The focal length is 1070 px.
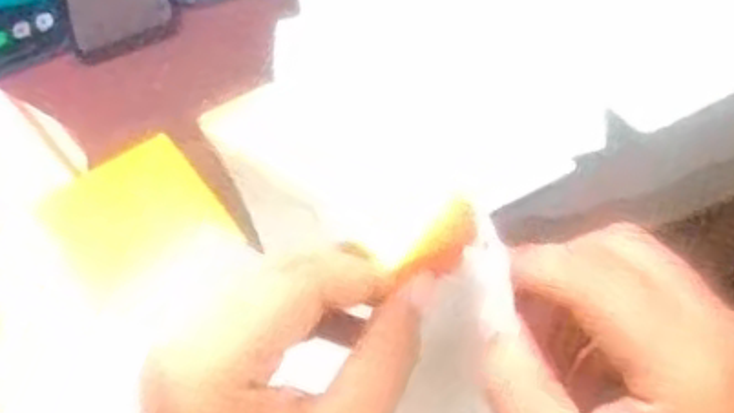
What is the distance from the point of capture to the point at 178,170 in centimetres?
66.0

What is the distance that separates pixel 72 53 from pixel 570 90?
0.349 meters

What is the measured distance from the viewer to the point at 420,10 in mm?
718

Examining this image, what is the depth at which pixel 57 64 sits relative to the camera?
29.90 inches

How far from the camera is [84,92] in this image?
0.752 meters

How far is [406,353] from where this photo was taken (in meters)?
0.363

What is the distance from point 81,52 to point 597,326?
0.535m

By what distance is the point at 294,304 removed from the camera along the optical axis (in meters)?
0.339

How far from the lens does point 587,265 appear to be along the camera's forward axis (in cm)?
32.9

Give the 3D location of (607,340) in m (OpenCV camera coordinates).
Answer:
(0.071, 0.040, 0.318)

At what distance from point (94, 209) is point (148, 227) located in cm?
3.4

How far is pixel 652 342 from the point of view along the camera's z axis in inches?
12.35

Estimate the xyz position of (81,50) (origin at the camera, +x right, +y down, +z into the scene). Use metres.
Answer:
(-0.199, -0.110, 0.760)

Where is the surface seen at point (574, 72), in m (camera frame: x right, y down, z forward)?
(0.132, -0.085, 0.673)

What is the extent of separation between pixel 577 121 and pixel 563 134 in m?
0.013

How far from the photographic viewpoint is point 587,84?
66.5 centimetres

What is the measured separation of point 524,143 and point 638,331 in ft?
1.149

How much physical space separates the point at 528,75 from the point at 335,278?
1.207ft
